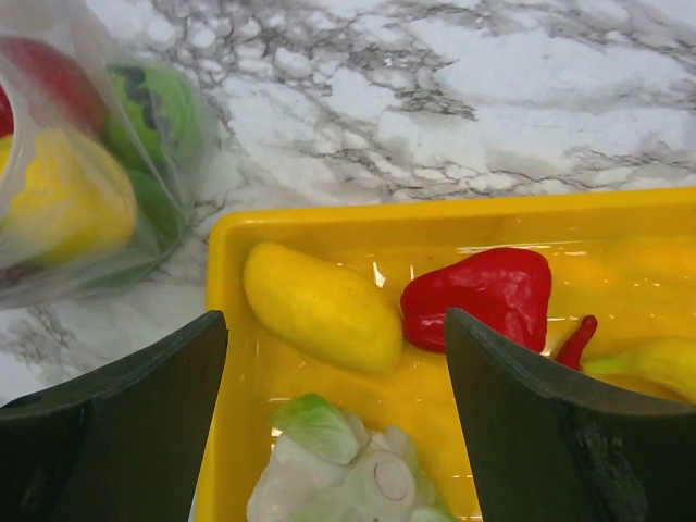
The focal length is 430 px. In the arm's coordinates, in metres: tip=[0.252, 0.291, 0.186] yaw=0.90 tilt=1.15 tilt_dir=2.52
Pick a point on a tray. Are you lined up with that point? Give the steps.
Tray: at (620, 249)
Where the gripper would land if lowered straight down: (361, 348)
Offset right in the image ≈ 0.184 m
Offset up in the image ≈ 0.071 m
Image right, in the arm's axes = (cos(yaw), sin(yaw)) = (cos(0.90), sin(0.90)) = (0.622, 0.783)
Image up, in the arm's axes = (-sin(yaw), cos(yaw)) = (-0.783, 0.622)
Move = offset right × image right + offset up × image up = 0.184 × (0.622, 0.783) + 0.071 × (-0.783, 0.622) = (0.059, 0.188) m
Goal = tip + move = (0.252, 0.291) + (0.059, 0.188) = (0.311, 0.479) m
Length of the move = √(0.059² + 0.188²) = 0.197 m
Lined up (within 0.02 m)? 0.197 ≥ 0.02, so no
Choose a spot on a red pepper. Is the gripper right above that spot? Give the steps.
Red pepper: at (501, 285)
Where the gripper would land if lowered straight down: (361, 348)
Offset right in the image ≈ 0.084 m
Offset up in the image ≈ 0.034 m
Image right, in the arm's axes = (cos(yaw), sin(yaw)) = (cos(0.90), sin(0.90)) = (0.622, 0.783)
Image up, in the arm's axes = (-sin(yaw), cos(yaw)) = (-0.783, 0.622)
Move = offset right × image right + offset up × image up = 0.084 × (0.622, 0.783) + 0.034 × (-0.783, 0.622) = (0.026, 0.087) m
Goal = tip + move = (0.252, 0.291) + (0.026, 0.087) = (0.278, 0.378) m
Length of the move = √(0.026² + 0.087²) = 0.091 m
Lined up (within 0.02 m)? 0.091 ≥ 0.02, so no
